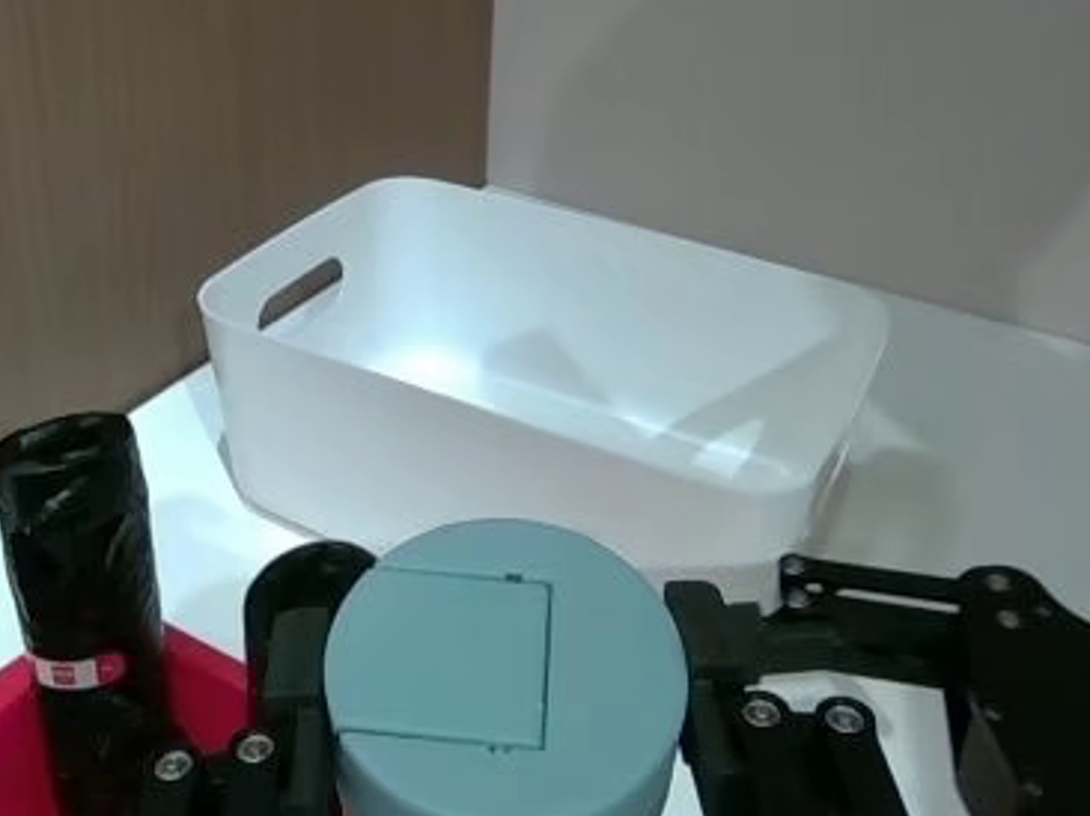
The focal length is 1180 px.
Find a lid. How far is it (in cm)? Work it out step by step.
Position in the image: (501, 704)
Opposite edges: (329, 713), (686, 692)
Size in the image = √((686 − 329)² + (713 − 692)²) = 358 px
True size ≈ 4.9 cm
Distance = focal length × true size ÷ size in the image = 1180 × 4.9 ÷ 358 = 16.2 cm
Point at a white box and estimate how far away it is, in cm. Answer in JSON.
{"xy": [537, 379], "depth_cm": 69.5}
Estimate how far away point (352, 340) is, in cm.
69.8
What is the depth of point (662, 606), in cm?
17.1
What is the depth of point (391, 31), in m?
0.806
